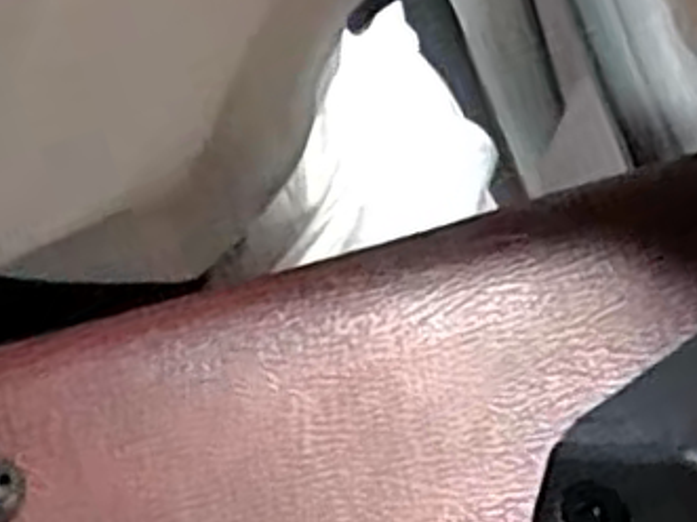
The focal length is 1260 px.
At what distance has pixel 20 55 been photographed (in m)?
0.268

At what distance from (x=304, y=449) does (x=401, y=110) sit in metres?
0.270

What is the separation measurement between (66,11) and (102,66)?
0.021 m

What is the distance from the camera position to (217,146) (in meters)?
0.343

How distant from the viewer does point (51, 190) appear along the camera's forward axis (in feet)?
1.067

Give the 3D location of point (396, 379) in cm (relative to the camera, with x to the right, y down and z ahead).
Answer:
(1.2, 3.1, 32.3)

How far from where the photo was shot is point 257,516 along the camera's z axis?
1.025 feet

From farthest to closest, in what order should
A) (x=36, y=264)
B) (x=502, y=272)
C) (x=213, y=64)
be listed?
(x=36, y=264) > (x=502, y=272) > (x=213, y=64)

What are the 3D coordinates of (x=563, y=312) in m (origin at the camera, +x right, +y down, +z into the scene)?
(0.056, 0.014, 0.328)

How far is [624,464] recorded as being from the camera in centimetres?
19.6

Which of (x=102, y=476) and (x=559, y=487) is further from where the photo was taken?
(x=102, y=476)

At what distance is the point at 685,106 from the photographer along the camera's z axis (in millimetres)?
461

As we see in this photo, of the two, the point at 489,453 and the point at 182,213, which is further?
the point at 182,213

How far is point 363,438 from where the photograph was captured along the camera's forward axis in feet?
1.046

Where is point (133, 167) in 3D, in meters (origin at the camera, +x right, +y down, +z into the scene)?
(-0.056, -0.024, 0.330)

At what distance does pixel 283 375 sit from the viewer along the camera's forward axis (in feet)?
1.058

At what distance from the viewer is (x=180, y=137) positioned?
1.069 ft

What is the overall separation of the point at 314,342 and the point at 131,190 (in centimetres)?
6.6

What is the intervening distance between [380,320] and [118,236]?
9.4 cm

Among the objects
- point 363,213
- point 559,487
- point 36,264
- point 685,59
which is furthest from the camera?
point 363,213

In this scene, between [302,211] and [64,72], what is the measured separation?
0.724 ft
